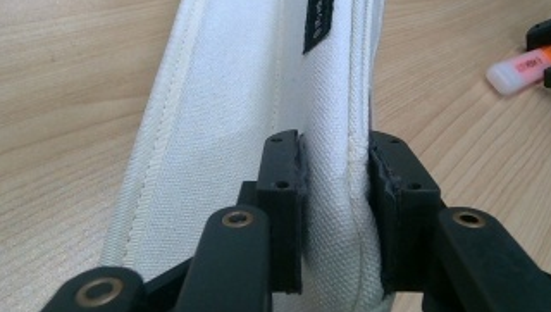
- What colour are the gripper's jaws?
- Black
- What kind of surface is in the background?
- A light wood-grain surface
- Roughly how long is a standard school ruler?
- About 30 centimetres
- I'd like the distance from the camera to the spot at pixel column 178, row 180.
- 16 cm
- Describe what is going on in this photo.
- A black two-jawed gripper is closed around part of a whitish woven fabric item with stitched edges and a small dark label. It is over a surface with a wood-grain look, and a small tube-like object with an orange part lies near the right edge.
